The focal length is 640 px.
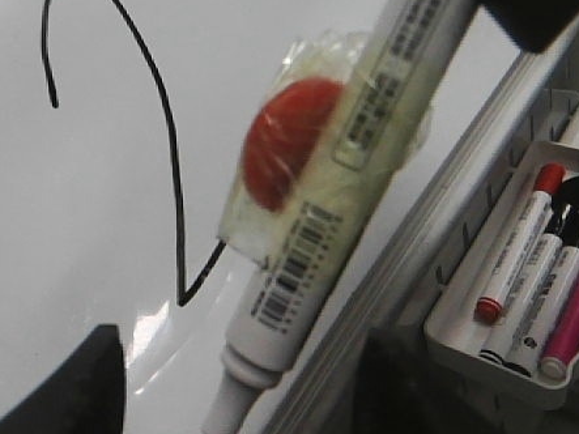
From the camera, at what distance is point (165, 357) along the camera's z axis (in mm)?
227

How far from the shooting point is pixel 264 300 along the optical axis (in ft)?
0.40

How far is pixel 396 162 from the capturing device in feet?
0.38

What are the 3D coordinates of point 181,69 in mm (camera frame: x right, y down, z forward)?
(-45, -61, 264)

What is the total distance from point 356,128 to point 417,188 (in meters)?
0.19

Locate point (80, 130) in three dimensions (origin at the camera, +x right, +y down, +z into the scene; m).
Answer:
(-0.079, -0.033, 0.239)

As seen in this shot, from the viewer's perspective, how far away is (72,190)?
23.1 cm

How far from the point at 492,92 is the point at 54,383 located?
29.0 cm

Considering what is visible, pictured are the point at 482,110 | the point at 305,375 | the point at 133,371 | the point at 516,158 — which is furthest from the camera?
the point at 516,158

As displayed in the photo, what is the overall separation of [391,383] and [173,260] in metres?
0.15

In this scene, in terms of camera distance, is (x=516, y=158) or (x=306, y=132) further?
(x=516, y=158)

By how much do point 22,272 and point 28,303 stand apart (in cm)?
1.1

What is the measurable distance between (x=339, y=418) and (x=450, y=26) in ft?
0.57

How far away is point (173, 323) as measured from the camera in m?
0.23

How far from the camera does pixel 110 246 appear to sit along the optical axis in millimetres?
230

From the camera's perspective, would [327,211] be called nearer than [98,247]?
Yes

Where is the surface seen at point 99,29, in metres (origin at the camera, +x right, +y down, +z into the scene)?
(-0.077, -0.076, 0.254)

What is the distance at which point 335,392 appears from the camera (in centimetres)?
24.6

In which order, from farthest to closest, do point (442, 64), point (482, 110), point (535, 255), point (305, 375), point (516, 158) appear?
1. point (516, 158)
2. point (535, 255)
3. point (482, 110)
4. point (305, 375)
5. point (442, 64)

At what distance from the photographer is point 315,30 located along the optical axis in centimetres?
29.8

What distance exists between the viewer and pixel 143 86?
254 mm

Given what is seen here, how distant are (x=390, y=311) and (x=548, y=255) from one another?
0.22 m

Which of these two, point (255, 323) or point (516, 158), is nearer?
point (255, 323)
